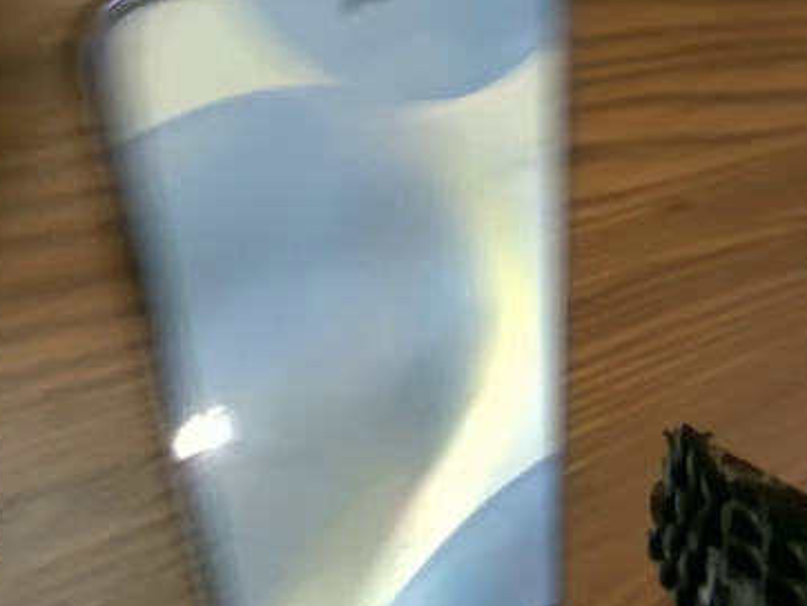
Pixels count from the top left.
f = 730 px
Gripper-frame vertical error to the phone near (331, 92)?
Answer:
1.7 inches up
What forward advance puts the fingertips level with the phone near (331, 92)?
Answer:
1.2 inches
